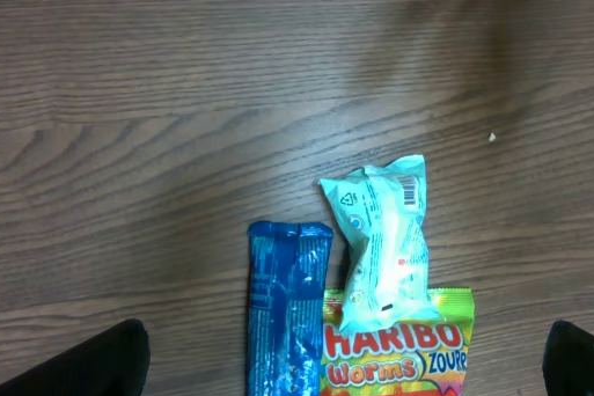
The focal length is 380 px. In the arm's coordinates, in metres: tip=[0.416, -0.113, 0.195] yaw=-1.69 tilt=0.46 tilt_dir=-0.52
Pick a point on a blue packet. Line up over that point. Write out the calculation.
Blue packet: at (291, 244)
Spot straight below the gripper: (293, 247)
Offset right in the picture ≈ -0.001 m
Offset up in the picture ≈ 0.003 m
Picture right, in the arm's axes = (cos(yaw), sin(yaw)) = (cos(-1.69), sin(-1.69)) = (-0.119, -0.993)
Picture up, in the arm's axes = (-sin(yaw), cos(yaw)) = (0.993, -0.119)
Move = offset right × picture right + offset up × picture up = -0.001 × (-0.119, -0.993) + 0.003 × (0.993, -0.119) = (0.003, 0.001) m
Goal = tip + move = (0.416, -0.113) + (0.003, 0.001) = (0.419, -0.112) m
Distance to move = √(0.003² + 0.001²) = 0.003 m
Lined up already (within 0.02 m)? 0.003 < 0.02, so yes
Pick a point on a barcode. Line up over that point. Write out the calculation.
Barcode: at (407, 181)
Spot straight below the gripper: (293, 247)
Offset right in the picture ≈ 0.083 m
Offset up in the picture ≈ 0.049 m
Picture right, in the arm's axes = (cos(yaw), sin(yaw)) = (cos(-1.69), sin(-1.69)) = (-0.119, -0.993)
Picture up, in the arm's axes = (-sin(yaw), cos(yaw)) = (0.993, -0.119)
Move = offset right × picture right + offset up × picture up = 0.083 × (-0.119, -0.993) + 0.049 × (0.993, -0.119) = (0.039, -0.088) m
Goal = tip + move = (0.416, -0.113) + (0.039, -0.088) = (0.455, -0.201) m
Distance to move = √(0.039² + (-0.088)²) = 0.096 m
Lined up already (within 0.02 m)? 0.096 ≥ 0.02, so no
